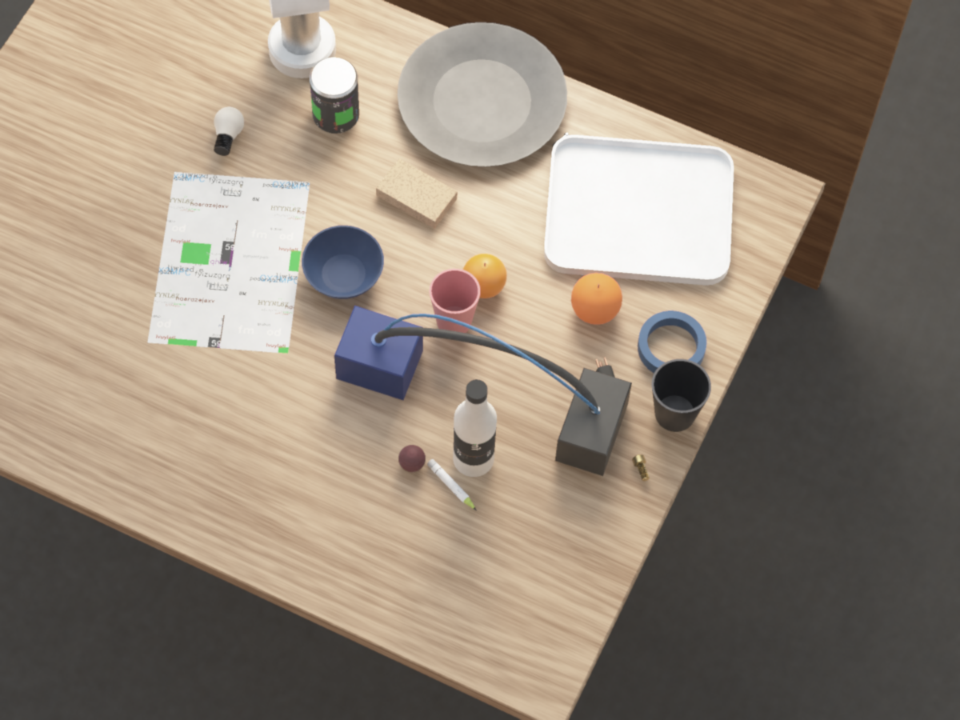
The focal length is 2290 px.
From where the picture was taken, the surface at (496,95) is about 3.6 m away.
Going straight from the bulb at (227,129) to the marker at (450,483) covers 0.7 m.
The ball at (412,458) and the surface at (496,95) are 0.7 m apart.
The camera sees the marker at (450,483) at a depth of 3.3 m.
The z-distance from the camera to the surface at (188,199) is 3.5 m.
